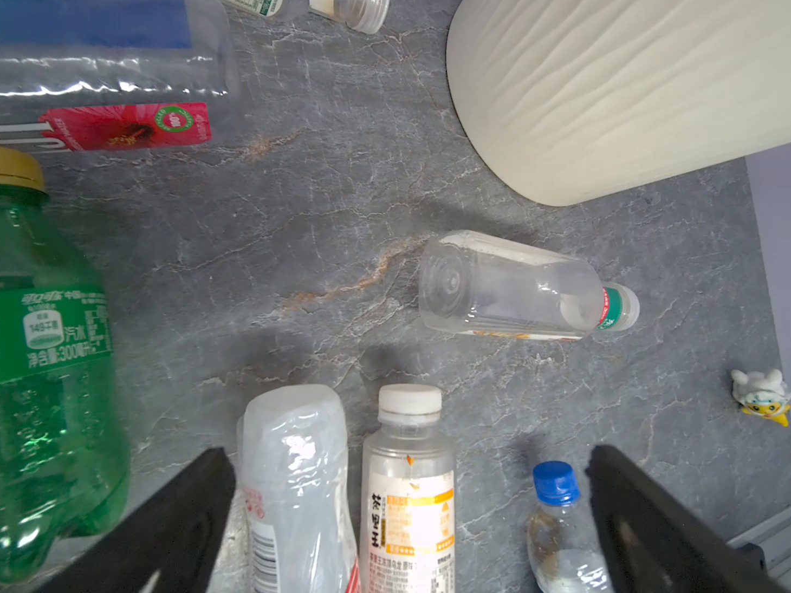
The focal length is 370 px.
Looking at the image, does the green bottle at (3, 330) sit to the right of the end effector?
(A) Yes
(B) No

(B) No

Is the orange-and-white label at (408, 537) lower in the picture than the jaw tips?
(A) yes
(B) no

(A) yes

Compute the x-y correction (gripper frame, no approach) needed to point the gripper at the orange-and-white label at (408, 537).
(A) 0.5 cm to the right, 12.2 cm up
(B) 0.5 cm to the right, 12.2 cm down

(B) 0.5 cm to the right, 12.2 cm down

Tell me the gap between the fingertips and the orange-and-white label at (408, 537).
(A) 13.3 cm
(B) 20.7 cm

(A) 13.3 cm

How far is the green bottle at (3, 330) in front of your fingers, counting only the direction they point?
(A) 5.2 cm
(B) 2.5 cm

(A) 5.2 cm

